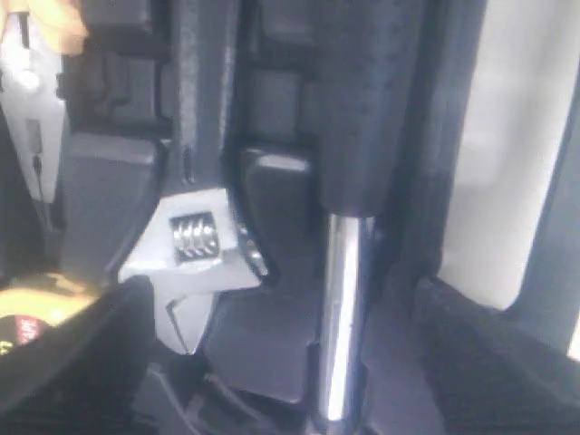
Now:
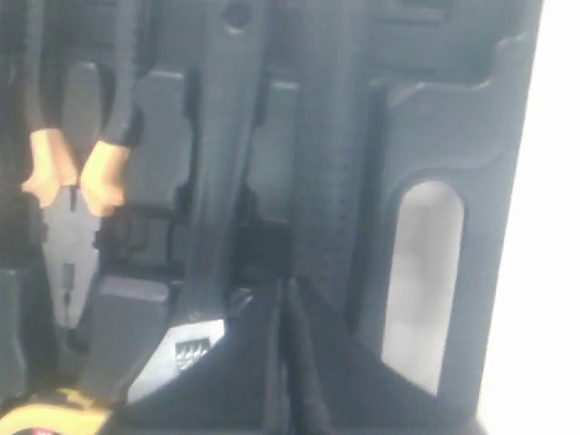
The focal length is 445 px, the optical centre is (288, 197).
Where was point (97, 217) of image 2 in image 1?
[56, 55]
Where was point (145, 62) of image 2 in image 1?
out of view
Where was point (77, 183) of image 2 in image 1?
[27, 8]
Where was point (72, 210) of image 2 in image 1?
[26, 46]
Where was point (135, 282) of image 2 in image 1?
[113, 140]
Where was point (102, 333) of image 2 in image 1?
[81, 205]
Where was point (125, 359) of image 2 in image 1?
[112, 237]
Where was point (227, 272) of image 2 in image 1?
[231, 124]
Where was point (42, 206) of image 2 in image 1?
out of view
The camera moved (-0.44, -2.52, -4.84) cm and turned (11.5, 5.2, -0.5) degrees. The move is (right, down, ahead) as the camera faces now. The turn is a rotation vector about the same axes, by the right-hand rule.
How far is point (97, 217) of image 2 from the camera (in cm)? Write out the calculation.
In image 1: (56, 55)
Lens distortion: small
Without the rotation = (56, 55) rotated by (-11.5, -5.2, 0.5) degrees = (15, 142)
Parallax in x = 15 - 97 = -82 px
Pixels from centre = 15 - 288 = -273 px
Depth = (focal length * move right - pixels from centre * move ahead) / parallax = (445 * (-0.44) - (-273) * (-4.84)) / (-82) = (-195.8 - 1321.32) / (-82) = -1517.12 / (-82) = 18.5 cm
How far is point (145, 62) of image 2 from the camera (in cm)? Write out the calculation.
In image 1: out of view, so can't triangulate
Depth by eye ≈ 17.2 cm
